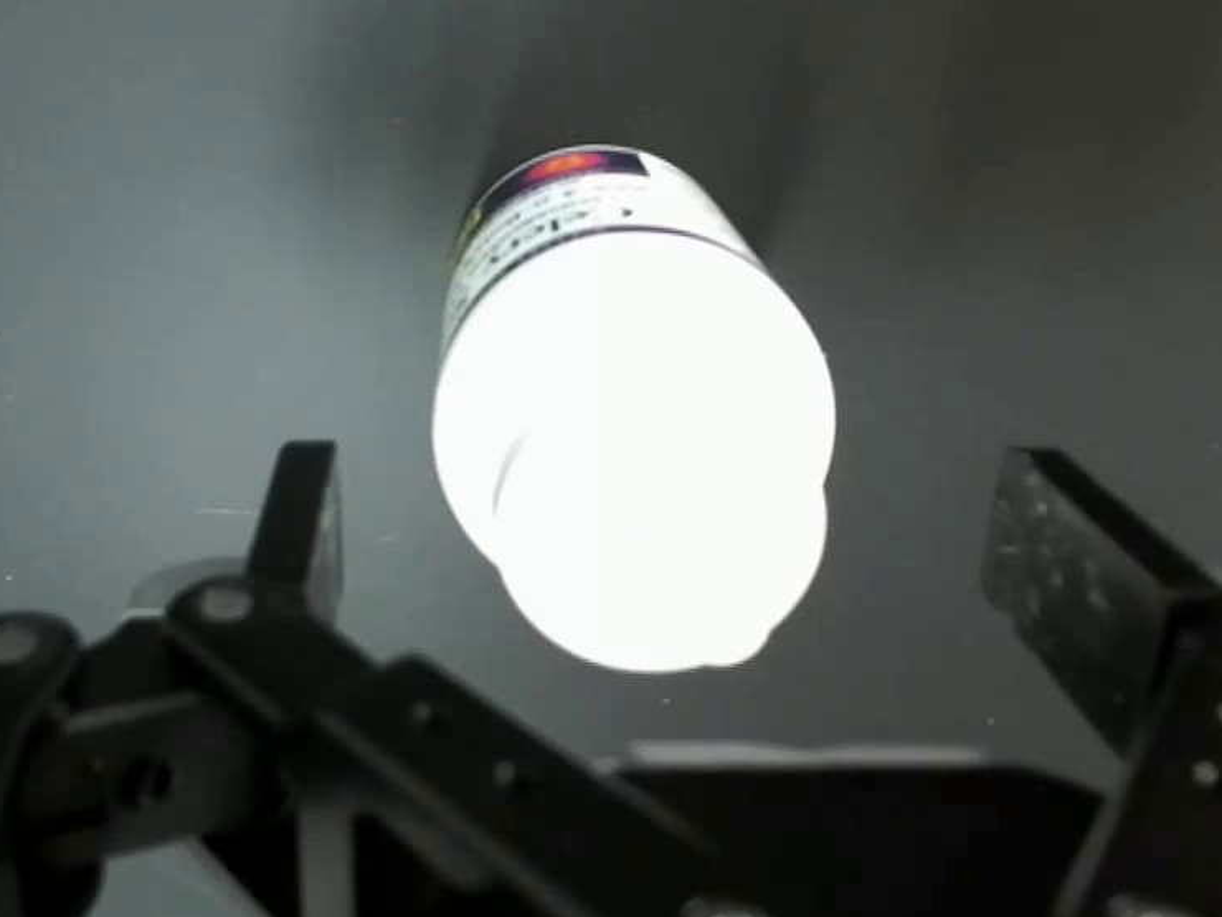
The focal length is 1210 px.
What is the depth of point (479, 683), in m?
0.271
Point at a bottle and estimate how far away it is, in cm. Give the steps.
Location: (638, 375)
Edges: (435, 393), (835, 428)
Apparent span = sqrt((835 - 435)^2 + (428 - 393)^2) = 402 px
True span: about 5.2 cm
Distance = focal length * true span / apparent span = 1210 * 5.2 / 402 = 15.7 cm
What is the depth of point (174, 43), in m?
0.223
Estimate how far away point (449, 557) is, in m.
0.260
